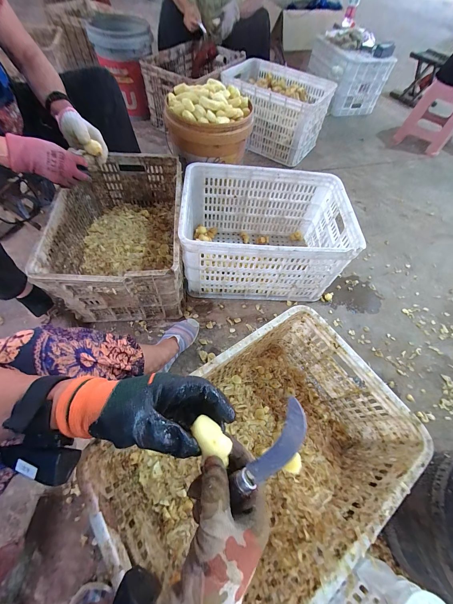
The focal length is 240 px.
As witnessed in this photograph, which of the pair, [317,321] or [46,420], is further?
[317,321]

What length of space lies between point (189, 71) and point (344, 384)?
189.7 centimetres

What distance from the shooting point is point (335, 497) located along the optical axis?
465 millimetres

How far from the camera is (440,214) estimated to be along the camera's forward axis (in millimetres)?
1207

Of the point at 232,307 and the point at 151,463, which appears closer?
the point at 151,463

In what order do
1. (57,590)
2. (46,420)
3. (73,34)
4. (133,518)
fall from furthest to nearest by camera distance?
1. (73,34)
2. (57,590)
3. (133,518)
4. (46,420)

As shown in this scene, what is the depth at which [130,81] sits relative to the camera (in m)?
1.234

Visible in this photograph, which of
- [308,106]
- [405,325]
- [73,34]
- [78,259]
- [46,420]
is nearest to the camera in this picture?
[46,420]

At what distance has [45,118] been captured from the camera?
2.089 ft

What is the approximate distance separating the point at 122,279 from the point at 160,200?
1.738ft

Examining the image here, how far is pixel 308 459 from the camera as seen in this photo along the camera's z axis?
528 millimetres

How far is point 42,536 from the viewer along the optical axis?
0.515 m

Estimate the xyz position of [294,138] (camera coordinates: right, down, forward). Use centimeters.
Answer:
(35.1, -84.0, 121.5)

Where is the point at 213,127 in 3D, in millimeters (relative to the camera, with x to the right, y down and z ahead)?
(-43, -562, 762)

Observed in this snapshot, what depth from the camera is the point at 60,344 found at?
0.325m

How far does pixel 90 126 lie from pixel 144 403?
2.258 ft

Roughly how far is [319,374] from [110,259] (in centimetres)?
71.8

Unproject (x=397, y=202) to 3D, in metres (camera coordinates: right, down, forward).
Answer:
(0.893, -0.521, 1.234)

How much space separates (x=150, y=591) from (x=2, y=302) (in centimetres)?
92.0

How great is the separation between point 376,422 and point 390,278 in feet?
2.212

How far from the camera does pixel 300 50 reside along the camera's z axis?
180.3cm

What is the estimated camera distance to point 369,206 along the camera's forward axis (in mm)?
1202

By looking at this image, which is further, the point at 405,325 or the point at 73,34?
the point at 73,34
